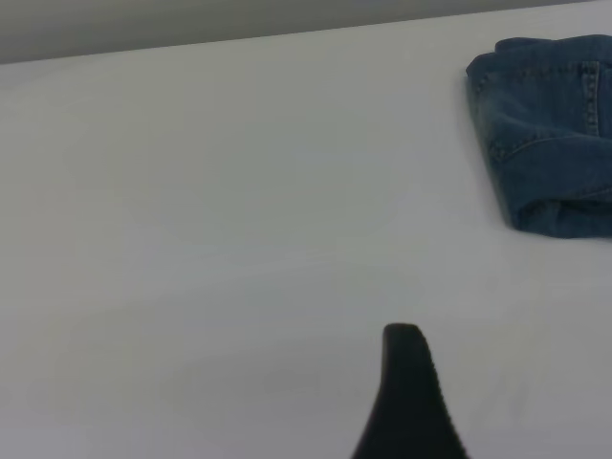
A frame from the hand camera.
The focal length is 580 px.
The image puts the spot at pixel (27, 108) at a depth of 25 in.
Going straight from the pants located at (549, 134) to the spot at pixel (225, 162) covers 12 in.
Seen from the camera, the pants located at (549, 134) lie at a depth of 22 in.
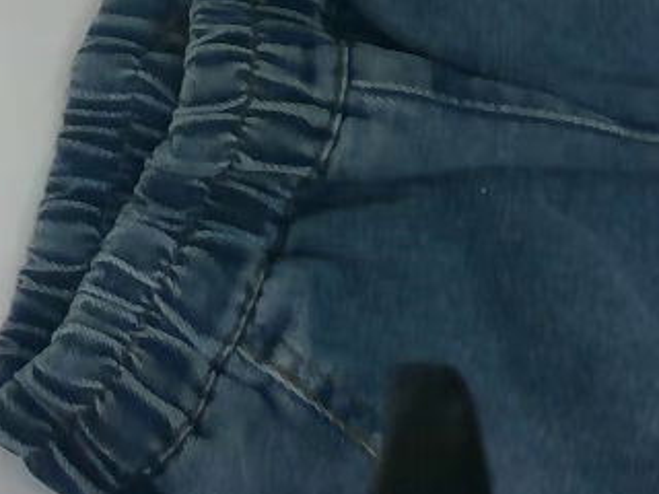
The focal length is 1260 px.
The image puts the waistband located at (202, 163) at a depth of 13 in.
Going straight from the spot at pixel (359, 44) to the waistband located at (202, 163) covers 2 in.
Seen from the camera, the spot at pixel (567, 373) lies at a depth of 14 in.
